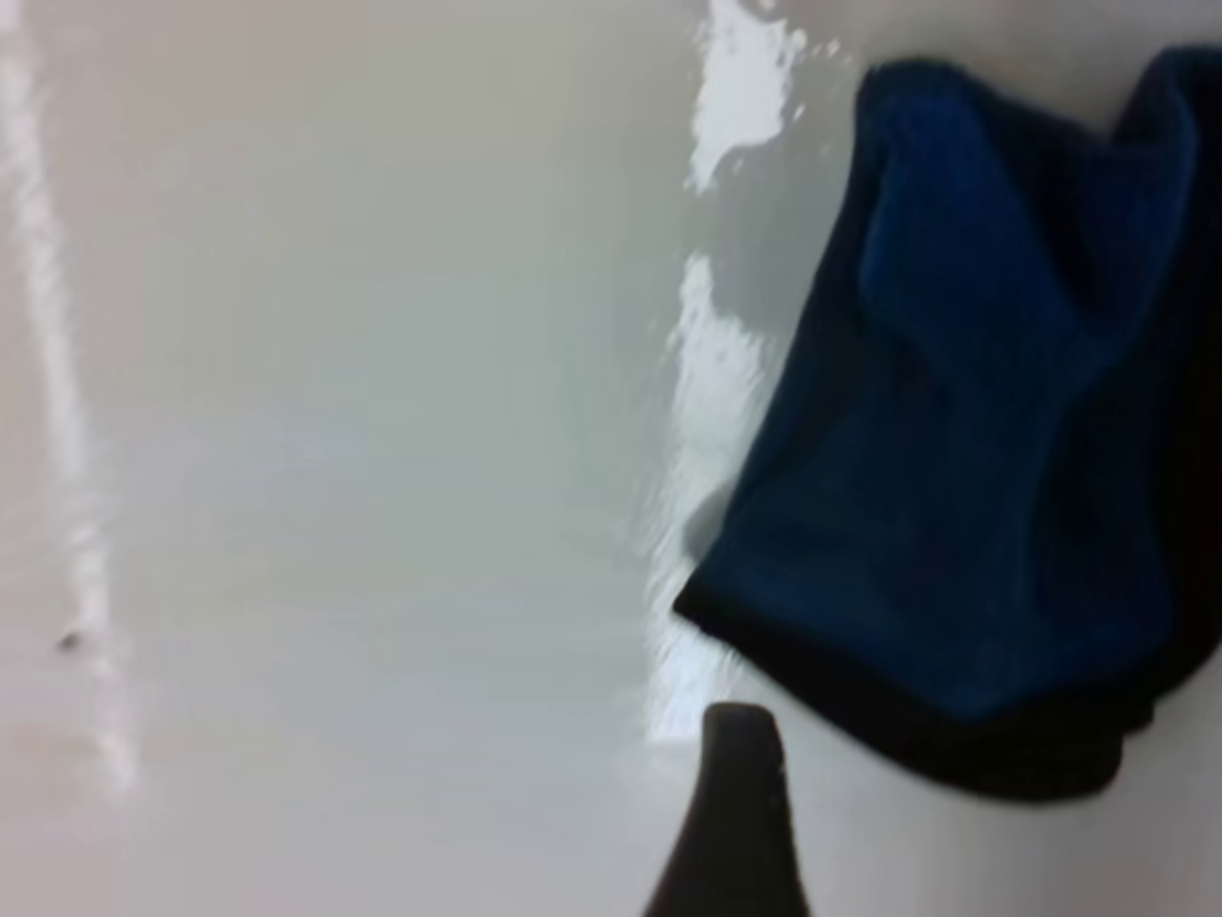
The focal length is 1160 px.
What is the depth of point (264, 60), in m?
0.205
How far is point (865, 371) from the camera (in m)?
0.200
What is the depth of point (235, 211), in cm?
21.7
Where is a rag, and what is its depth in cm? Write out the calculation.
Location: (993, 440)
Edges: (948, 63), (948, 784)
Span in pixels = 784 - 63 = 721 px
Real span ~ 13.2 cm
Distance = focal length * real span / span in pixels = 1160 * 13.2 / 721 = 21.2 cm
